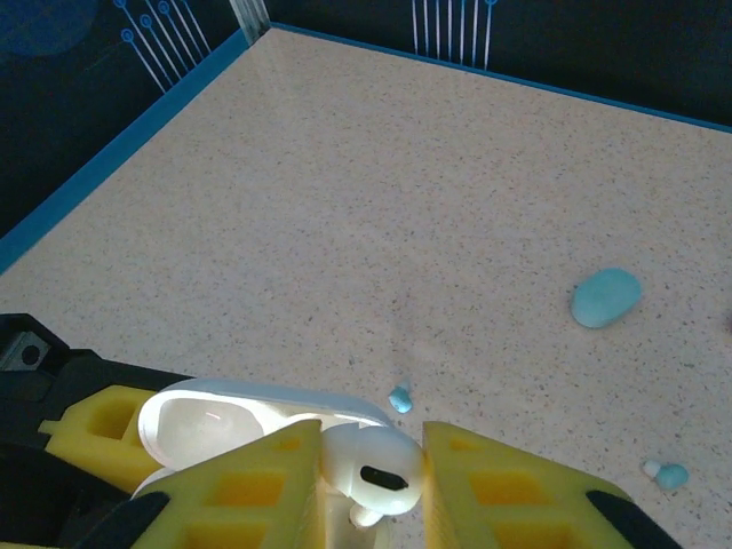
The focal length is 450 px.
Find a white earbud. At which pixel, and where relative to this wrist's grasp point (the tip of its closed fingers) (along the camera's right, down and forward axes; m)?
(368, 458), offset (-0.001, -0.001, -0.010)

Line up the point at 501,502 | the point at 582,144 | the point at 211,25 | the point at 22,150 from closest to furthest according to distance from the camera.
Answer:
1. the point at 501,502
2. the point at 582,144
3. the point at 22,150
4. the point at 211,25

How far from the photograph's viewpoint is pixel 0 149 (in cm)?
57.3

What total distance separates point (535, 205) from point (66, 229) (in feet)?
1.92

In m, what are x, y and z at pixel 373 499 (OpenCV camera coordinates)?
(0.001, 0.041, 0.082)

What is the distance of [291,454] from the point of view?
2.97 inches

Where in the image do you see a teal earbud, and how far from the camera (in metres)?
(400, 400), 0.379 metres

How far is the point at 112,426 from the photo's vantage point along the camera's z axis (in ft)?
0.38

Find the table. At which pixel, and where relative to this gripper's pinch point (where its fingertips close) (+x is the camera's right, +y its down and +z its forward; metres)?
[378,173], offset (0.011, -0.161, 0.444)

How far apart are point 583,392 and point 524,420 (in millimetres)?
55

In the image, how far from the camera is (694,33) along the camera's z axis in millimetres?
455

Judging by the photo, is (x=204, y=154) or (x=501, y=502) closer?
(x=501, y=502)

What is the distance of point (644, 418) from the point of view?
13.84 inches

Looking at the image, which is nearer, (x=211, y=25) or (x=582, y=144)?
(x=582, y=144)

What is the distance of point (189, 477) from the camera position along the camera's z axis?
68 millimetres

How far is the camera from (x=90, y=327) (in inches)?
19.41

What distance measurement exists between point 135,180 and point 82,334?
23.1 centimetres

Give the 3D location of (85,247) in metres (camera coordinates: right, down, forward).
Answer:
(-0.355, -0.040, 0.559)

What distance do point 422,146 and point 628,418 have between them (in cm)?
36.2

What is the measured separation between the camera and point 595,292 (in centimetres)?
38.7
